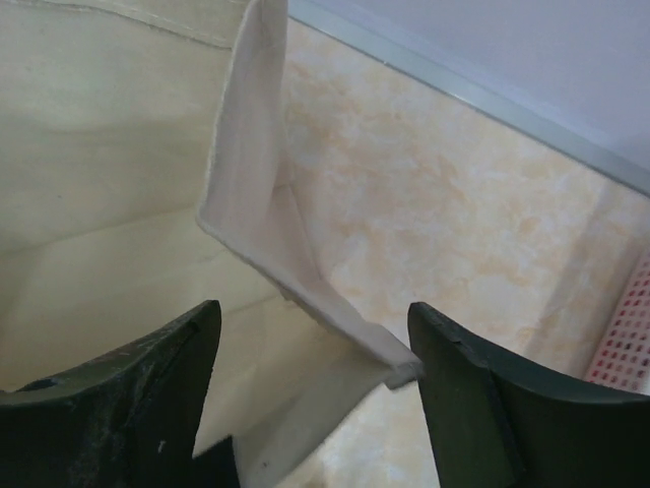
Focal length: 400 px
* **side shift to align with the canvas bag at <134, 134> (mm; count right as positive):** -159
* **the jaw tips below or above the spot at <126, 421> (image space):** above
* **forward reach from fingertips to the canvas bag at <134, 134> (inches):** 8.3
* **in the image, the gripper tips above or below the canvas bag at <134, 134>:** below
